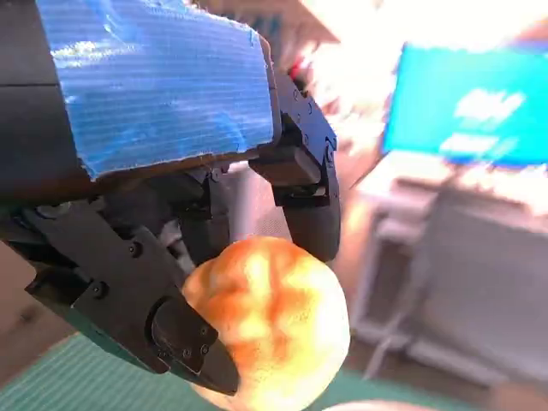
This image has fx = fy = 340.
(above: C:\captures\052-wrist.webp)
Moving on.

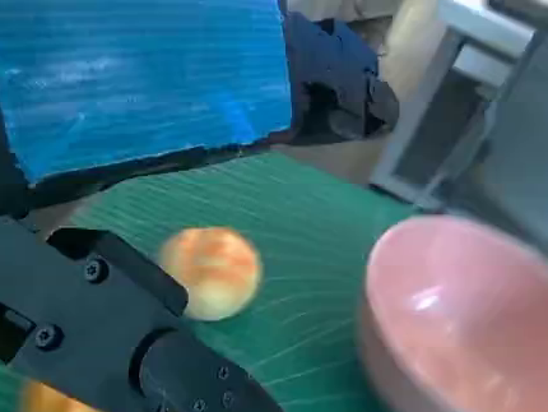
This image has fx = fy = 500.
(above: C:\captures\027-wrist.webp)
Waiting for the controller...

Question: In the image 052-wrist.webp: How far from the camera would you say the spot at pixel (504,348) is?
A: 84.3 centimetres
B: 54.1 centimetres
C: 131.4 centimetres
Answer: A

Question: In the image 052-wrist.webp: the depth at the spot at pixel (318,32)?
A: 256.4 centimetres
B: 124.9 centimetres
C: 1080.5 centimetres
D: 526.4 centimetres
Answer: A

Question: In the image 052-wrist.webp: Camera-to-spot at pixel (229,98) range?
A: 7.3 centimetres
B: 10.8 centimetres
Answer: A

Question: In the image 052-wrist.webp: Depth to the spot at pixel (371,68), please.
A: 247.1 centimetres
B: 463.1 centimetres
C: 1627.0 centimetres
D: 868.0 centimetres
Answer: A

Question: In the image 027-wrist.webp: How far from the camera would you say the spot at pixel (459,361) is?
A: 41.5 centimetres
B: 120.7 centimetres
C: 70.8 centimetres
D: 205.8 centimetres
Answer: A

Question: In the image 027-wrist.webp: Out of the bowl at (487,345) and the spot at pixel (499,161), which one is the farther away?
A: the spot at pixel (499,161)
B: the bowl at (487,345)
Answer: A

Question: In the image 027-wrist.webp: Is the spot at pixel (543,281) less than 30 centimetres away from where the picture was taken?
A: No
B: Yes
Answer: A

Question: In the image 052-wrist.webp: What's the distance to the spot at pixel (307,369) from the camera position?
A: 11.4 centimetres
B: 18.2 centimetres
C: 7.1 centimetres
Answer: A

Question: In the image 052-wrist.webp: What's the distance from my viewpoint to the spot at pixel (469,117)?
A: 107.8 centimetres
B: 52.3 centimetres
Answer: A

